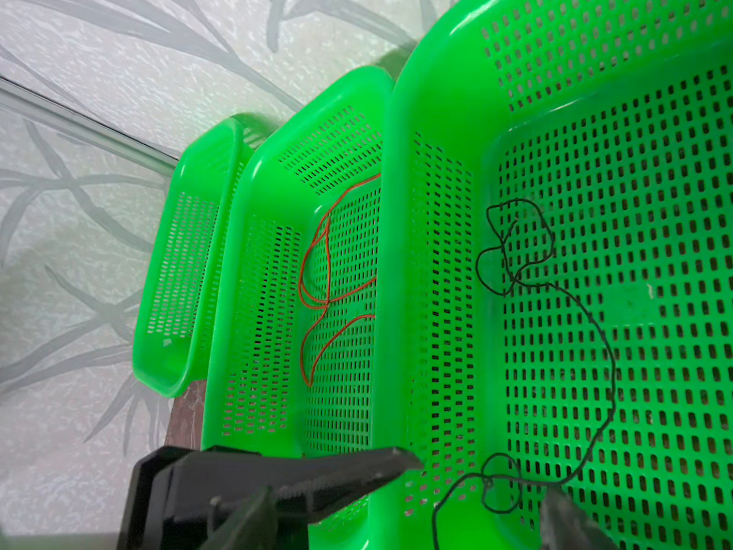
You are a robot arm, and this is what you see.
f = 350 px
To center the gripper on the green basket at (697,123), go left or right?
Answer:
right
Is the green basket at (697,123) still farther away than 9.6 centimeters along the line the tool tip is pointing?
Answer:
yes
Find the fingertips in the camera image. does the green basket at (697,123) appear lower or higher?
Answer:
higher
